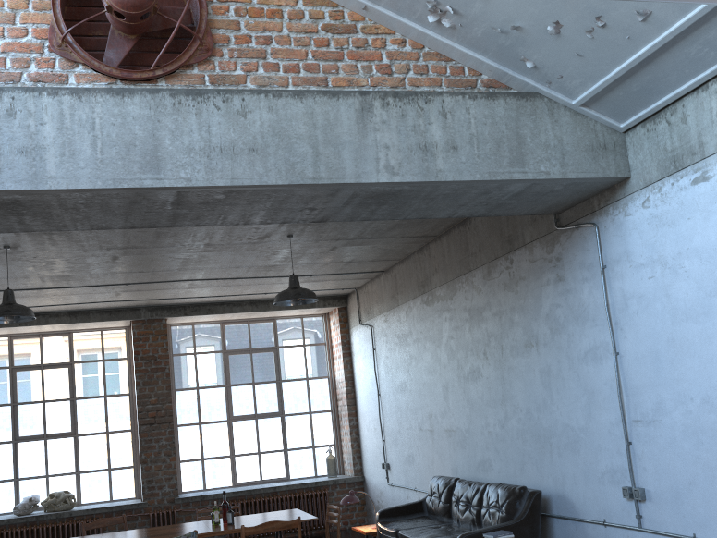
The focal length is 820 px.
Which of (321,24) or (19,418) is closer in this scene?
(321,24)

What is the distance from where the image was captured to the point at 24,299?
11.4m

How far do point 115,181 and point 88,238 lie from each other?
3.37 metres

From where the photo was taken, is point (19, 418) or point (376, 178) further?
point (19, 418)

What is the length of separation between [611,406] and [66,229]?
14.6ft

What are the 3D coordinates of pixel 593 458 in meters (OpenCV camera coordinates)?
(1.98, 1.59, 6.87)

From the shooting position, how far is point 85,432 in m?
13.4

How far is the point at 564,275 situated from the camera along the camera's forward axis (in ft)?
23.7

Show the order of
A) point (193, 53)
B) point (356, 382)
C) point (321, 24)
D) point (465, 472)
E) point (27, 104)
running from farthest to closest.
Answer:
point (356, 382)
point (465, 472)
point (321, 24)
point (193, 53)
point (27, 104)

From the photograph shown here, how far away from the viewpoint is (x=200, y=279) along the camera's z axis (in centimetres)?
1124

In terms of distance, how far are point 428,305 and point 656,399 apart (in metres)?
4.59

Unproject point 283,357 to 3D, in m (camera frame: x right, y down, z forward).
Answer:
(-1.34, 1.57, 14.48)

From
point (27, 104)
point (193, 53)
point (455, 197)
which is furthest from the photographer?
point (455, 197)

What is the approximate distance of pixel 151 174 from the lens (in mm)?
5250

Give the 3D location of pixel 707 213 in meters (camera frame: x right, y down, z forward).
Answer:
(2.30, -0.36, 5.45)

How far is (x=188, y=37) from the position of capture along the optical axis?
5908 millimetres

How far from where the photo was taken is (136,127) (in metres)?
5.29

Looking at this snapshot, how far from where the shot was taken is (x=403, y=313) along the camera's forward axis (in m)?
11.3

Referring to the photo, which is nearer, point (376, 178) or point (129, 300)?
point (376, 178)

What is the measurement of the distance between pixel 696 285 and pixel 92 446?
10.6 m

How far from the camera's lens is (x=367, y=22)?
6.00 meters

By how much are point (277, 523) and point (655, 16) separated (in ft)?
16.8

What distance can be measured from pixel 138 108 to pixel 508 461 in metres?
5.24
